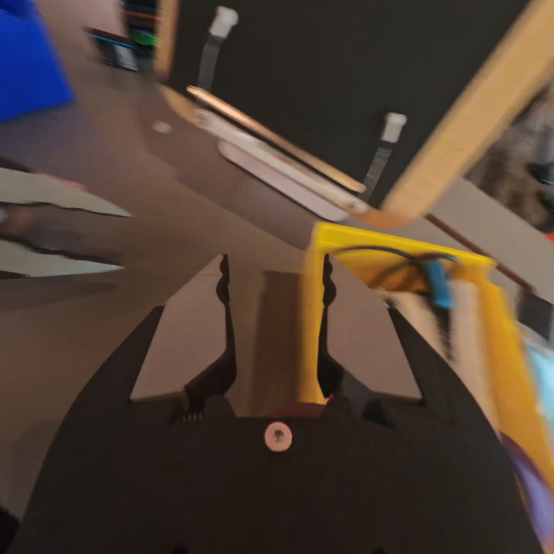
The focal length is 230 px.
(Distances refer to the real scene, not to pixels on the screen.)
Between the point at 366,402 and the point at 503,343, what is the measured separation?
272mm

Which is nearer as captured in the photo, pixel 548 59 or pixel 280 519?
pixel 280 519

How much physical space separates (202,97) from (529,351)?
0.549 meters

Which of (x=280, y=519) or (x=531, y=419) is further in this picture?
(x=531, y=419)

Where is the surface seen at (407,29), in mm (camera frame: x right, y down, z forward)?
(113, -213, 200)

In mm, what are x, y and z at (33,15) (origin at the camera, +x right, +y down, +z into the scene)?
(-260, -280, 249)

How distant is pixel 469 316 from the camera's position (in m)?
0.236

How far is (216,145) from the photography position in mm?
370

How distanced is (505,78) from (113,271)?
42.5cm

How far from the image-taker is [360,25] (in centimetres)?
20.6

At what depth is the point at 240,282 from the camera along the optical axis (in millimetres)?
299

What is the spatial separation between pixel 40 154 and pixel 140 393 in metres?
0.399

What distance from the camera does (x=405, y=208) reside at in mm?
270

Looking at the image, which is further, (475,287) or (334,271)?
(475,287)

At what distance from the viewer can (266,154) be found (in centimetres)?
26.0

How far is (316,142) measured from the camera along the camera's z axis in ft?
0.843

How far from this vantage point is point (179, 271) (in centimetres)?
28.5

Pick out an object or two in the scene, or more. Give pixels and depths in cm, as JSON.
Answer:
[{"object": "yellow bin", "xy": [389, 263], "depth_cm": 27.9}, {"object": "table", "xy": [179, 192], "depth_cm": 32.4}, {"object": "blue block", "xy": [27, 60], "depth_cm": 27.0}, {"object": "black board", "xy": [329, 75], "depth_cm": 22.7}]
